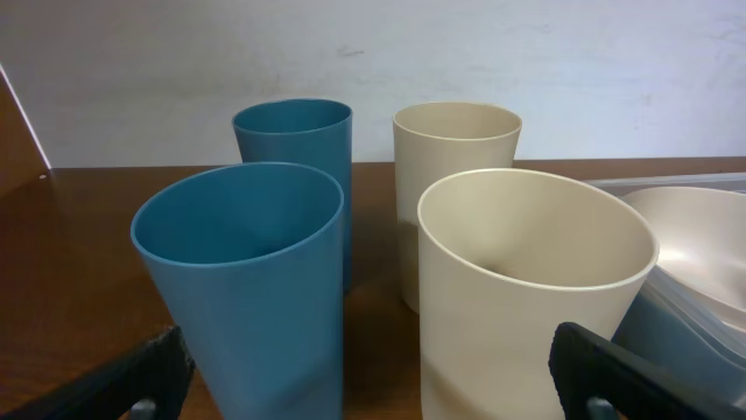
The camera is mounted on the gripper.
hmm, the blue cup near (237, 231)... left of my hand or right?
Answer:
left
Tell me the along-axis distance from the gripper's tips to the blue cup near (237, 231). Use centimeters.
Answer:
11.1
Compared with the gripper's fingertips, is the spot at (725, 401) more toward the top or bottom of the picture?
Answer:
bottom
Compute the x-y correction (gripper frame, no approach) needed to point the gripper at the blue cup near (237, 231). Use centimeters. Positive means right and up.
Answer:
-7.5, -3.0
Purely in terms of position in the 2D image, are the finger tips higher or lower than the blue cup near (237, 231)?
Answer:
lower
